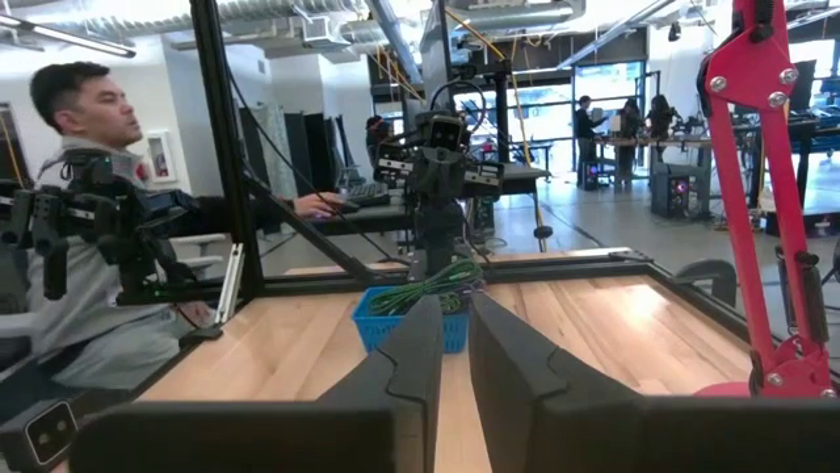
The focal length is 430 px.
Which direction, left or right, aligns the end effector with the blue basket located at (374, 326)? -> left
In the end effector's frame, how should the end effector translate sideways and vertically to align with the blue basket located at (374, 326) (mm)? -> left by 64 mm / down by 230 mm
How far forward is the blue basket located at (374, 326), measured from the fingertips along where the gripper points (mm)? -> ~357 mm
